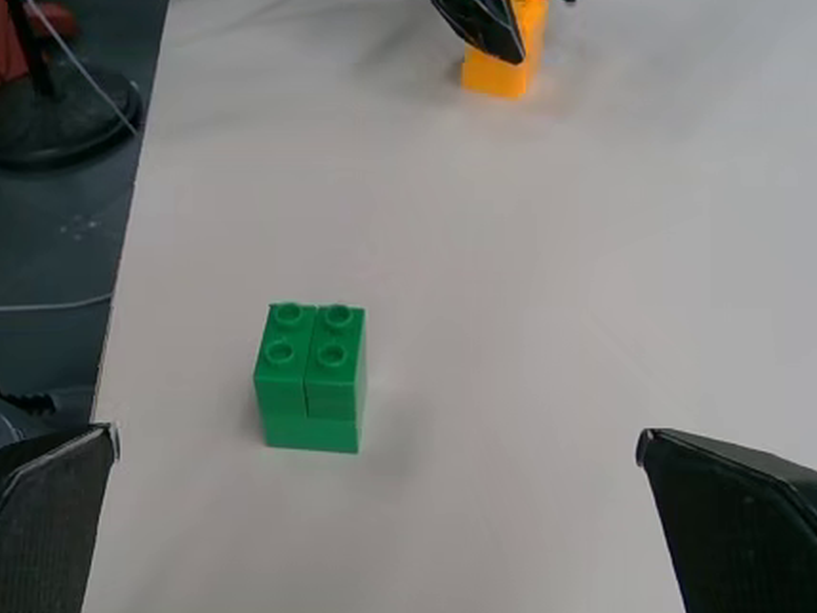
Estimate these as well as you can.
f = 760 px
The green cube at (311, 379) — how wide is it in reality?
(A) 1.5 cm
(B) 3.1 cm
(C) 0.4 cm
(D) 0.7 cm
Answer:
(B) 3.1 cm
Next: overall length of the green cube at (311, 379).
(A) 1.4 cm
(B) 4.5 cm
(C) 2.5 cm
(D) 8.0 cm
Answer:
(B) 4.5 cm
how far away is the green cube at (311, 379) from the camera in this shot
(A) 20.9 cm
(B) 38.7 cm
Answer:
(A) 20.9 cm
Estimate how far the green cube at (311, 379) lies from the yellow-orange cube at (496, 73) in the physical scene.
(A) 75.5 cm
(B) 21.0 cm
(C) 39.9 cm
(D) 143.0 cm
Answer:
(B) 21.0 cm
